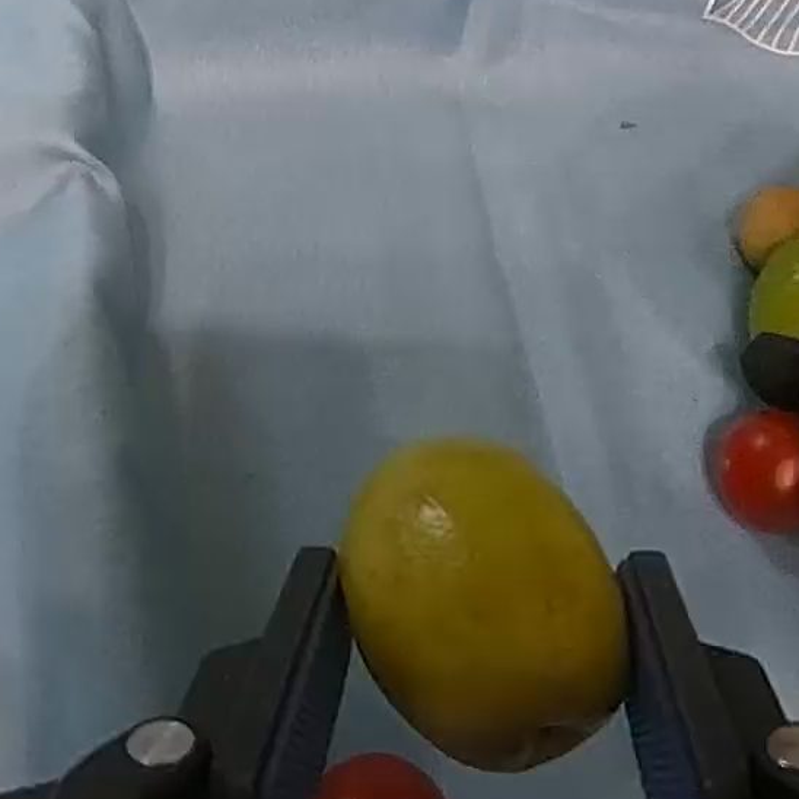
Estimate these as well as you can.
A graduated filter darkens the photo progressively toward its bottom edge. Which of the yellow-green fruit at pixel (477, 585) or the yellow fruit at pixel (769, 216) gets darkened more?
the yellow-green fruit
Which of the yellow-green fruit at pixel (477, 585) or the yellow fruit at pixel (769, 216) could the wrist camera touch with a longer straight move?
the yellow fruit
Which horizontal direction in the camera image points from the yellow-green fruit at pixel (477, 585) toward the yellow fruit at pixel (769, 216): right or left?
right
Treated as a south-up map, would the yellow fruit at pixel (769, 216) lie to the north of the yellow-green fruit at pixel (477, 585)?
no
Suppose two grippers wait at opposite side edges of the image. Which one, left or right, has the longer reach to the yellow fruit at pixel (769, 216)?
left
